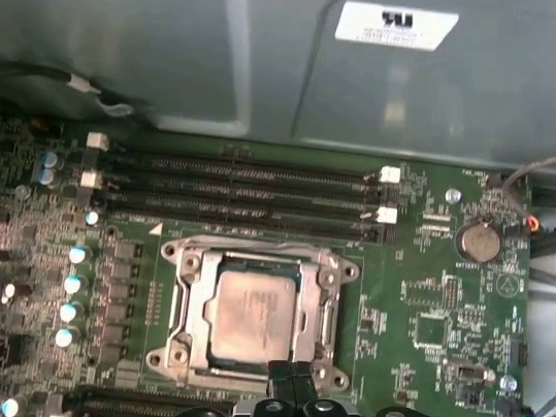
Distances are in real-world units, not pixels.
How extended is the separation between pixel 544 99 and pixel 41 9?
17.2cm

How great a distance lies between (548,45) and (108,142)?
181 millimetres

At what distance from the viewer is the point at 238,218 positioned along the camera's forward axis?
0.699ft

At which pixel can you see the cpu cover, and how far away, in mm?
[333, 305], 206 mm

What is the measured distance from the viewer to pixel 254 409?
10.7cm

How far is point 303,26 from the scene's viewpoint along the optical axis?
11.9cm

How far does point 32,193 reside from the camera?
0.210 metres

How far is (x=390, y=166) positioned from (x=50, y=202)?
0.181m

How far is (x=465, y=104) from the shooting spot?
0.158 metres

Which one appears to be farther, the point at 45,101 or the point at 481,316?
the point at 481,316

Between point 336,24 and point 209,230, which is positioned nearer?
point 336,24

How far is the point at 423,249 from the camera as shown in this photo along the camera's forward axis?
0.218 m

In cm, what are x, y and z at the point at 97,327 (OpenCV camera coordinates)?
(-9.2, 6.0, 20.2)

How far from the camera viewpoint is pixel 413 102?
0.160 m

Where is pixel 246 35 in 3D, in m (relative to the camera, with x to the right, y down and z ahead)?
(-0.010, -0.053, 0.127)

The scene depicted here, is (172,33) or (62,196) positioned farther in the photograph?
(62,196)

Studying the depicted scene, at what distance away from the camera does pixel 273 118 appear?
7.46 inches

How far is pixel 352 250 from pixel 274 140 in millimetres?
71
